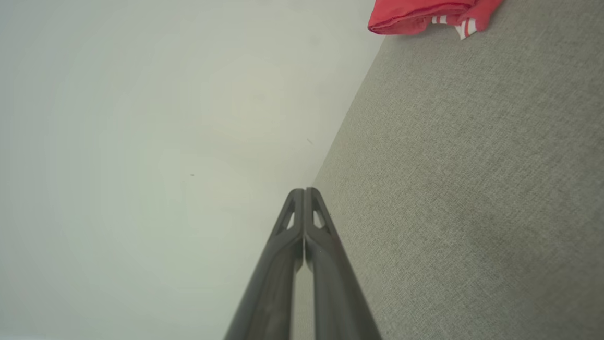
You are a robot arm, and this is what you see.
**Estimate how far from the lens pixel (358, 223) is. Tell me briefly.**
Around 27.6 centimetres.

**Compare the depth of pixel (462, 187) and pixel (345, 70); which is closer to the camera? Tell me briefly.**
pixel (462, 187)

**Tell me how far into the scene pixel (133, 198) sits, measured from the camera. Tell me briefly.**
60.0 centimetres from the camera.

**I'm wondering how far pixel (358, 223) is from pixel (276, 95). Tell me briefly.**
~40.2 centimetres

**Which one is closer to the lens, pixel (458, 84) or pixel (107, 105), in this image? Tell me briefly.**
That's pixel (458, 84).

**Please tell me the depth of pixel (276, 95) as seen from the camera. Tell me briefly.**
About 58.8 centimetres.

